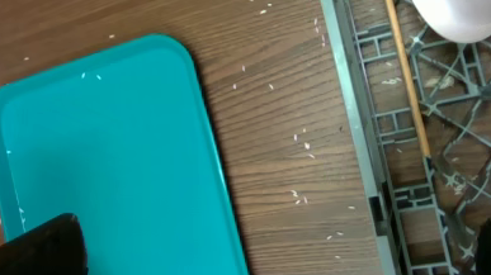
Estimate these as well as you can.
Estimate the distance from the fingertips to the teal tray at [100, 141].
44.1 centimetres.

